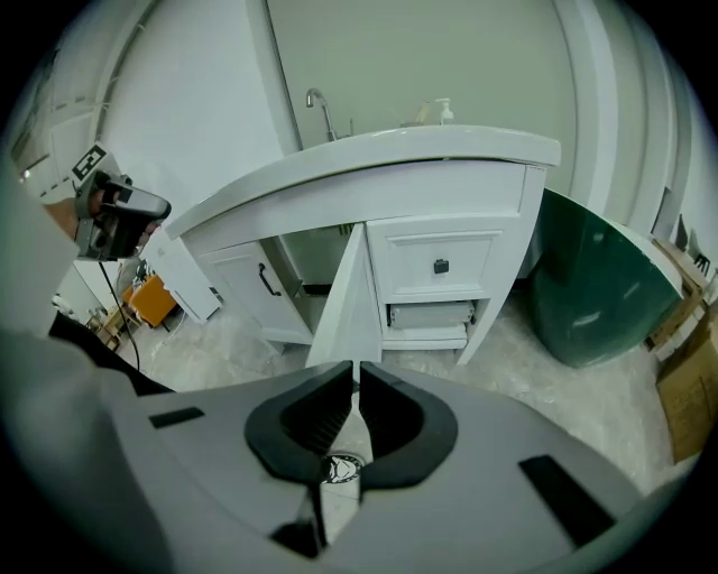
Q: Who is nearer to the camera, the spot at [454, 335] or the spot at [238, 253]? Use a full sentence.
A: Checking the spot at [454, 335] against the spot at [238, 253], the one with less depth is the spot at [238, 253].
Q: If I'm looking through this camera, how far away is the spot at [433, 353]? Use a full sentence.
A: The estimated depth of the spot at [433, 353] from the camera is 68.8 centimetres.
Q: Tell me: the white counter seen at [369, 156] or the drawer seen at [439, 266], which is nearer the camera? Use a full sentence.
A: Between the white counter seen at [369, 156] and the drawer seen at [439, 266], the one that comes first in depth is the white counter.
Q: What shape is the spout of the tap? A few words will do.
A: A curved, hooked arc
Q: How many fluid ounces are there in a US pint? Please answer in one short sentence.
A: A US pint is 16 US fluid ounces.
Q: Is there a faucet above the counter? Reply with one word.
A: Yes
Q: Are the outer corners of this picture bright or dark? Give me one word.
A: Dark
